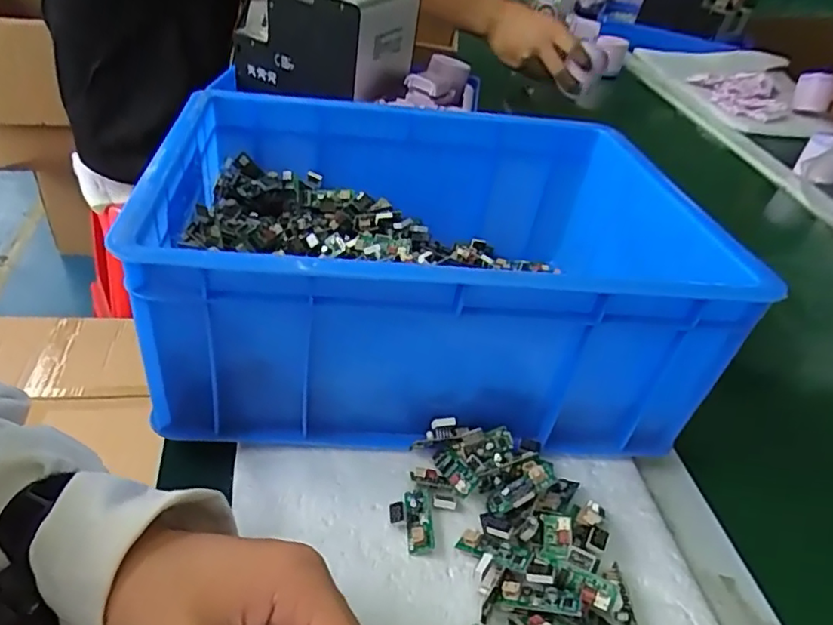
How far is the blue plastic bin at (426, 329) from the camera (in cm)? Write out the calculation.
Edges: (114, 253), (784, 283)
True size ≈ 46.8 cm
Size in the image = √((784 - 114)² + (283 - 253)²) = 671 px
Focal length ≈ 580 px
Distance from the camera = focal length · true size / size in the image = 580 · 46.8 / 671 = 40.5 cm
